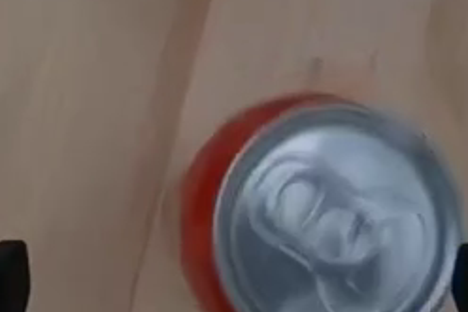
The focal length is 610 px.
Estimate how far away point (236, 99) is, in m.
0.254
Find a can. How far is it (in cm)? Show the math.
Location: (325, 241)
Opposite edges: (182, 231), (463, 231)
Size in pixels = 463 - 182 = 281 px
Actual size: about 6.1 cm
Distance = focal length * actual size / size in pixels = 610 * 6.1 / 281 = 13.2 cm
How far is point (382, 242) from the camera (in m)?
0.128
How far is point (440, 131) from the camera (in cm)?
26.1
